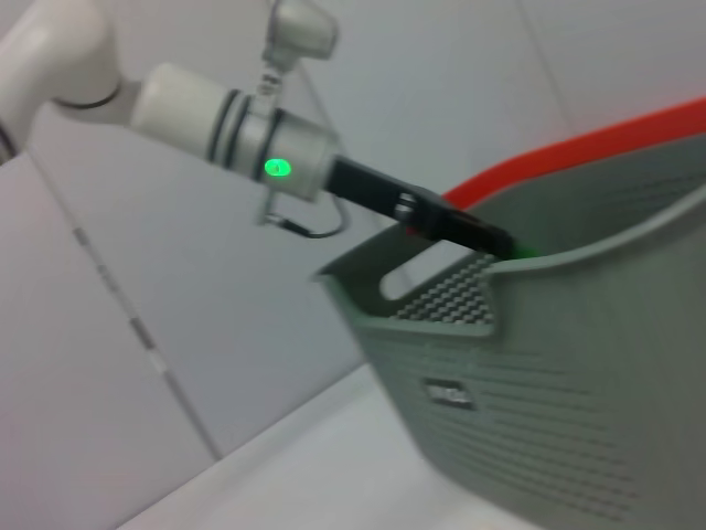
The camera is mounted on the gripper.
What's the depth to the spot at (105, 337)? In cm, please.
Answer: 83.9 centimetres
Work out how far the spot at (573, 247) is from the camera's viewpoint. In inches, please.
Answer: 25.2 inches
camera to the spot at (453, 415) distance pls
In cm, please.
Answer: 46.1 centimetres
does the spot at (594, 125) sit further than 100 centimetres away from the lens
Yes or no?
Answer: no
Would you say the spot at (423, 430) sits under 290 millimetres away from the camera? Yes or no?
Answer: no
